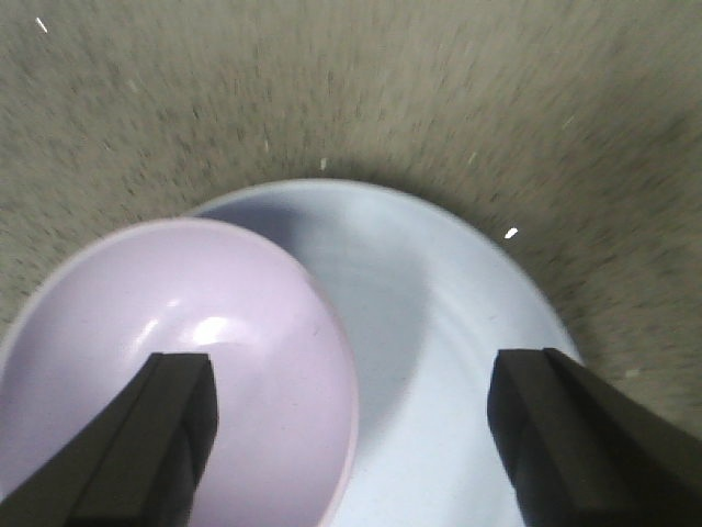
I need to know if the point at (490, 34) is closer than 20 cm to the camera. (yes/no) no
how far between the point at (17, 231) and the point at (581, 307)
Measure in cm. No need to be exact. Estimated: 27 cm.
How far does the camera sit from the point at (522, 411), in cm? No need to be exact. 9 cm, roughly.
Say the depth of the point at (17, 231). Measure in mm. Depth: 275 mm.
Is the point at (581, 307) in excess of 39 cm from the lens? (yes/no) no
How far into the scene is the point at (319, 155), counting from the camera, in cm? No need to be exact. 27 cm, roughly.
